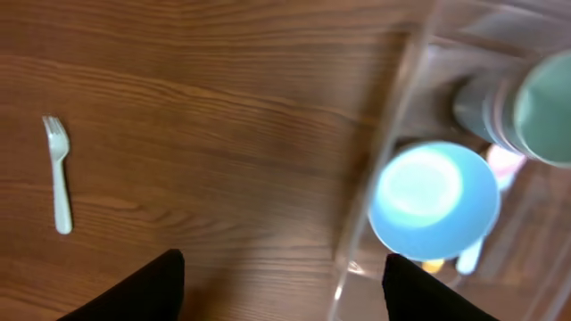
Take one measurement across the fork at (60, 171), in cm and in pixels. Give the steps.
Real size ~ 15.7 cm
Endpoints: (54, 117), (68, 234)
Apparent size = sqrt((68 - 54)**2 + (234 - 117)**2) = 118 px
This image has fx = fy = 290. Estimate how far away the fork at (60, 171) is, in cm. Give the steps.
Distance from the camera = focal length * real size / apparent size = 290 * 15.7 / 118 = 38.6 cm
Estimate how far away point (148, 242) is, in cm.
38.5
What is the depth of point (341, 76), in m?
0.317
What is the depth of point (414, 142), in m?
0.325
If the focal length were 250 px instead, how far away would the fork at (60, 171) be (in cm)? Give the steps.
Distance from the camera = focal length * real size / apparent size = 250 * 15.7 / 118 = 33.3 cm
